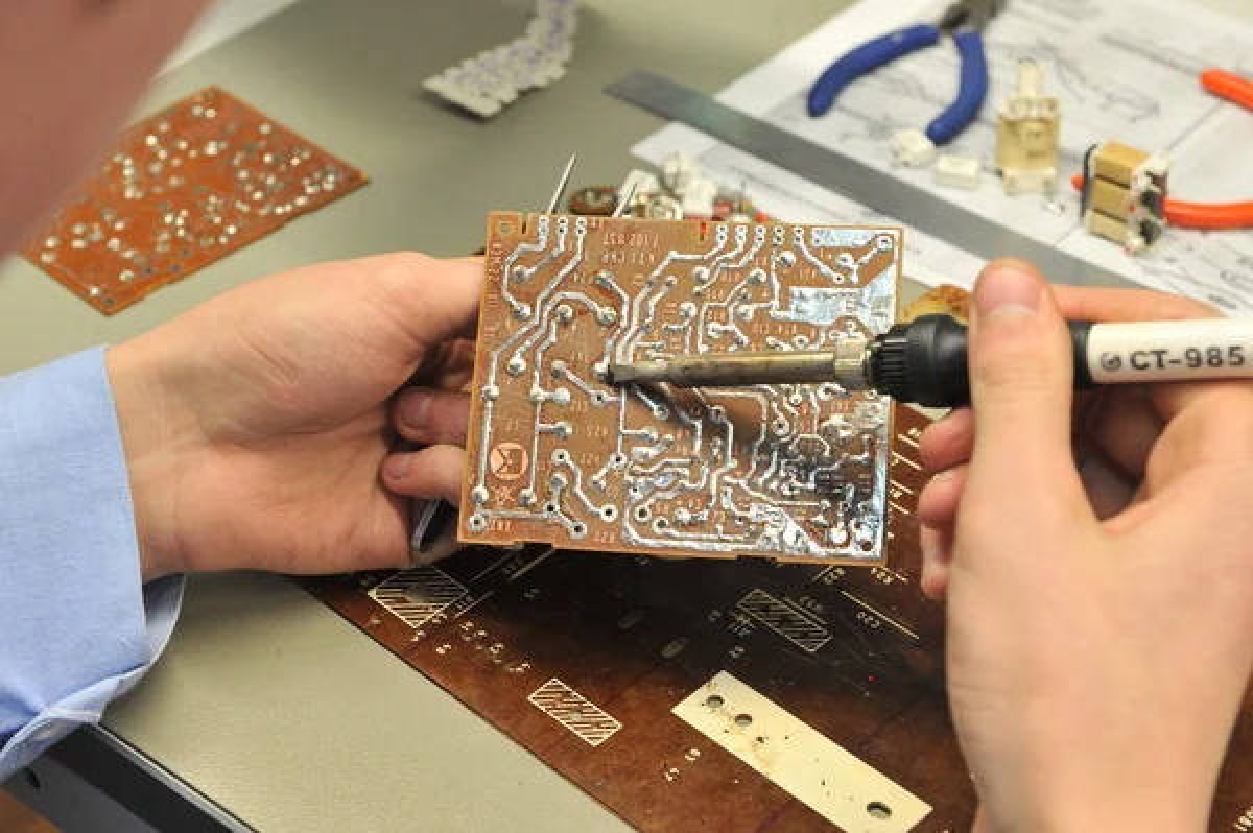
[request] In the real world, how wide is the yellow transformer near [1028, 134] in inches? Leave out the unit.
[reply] 0.8
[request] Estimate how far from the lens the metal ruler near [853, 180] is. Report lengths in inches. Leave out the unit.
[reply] 34.7
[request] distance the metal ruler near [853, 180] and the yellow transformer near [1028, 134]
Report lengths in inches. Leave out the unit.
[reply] 2.5
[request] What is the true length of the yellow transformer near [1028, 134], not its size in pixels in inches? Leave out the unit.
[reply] 1.8
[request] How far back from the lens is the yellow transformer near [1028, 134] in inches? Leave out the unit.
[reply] 34.1
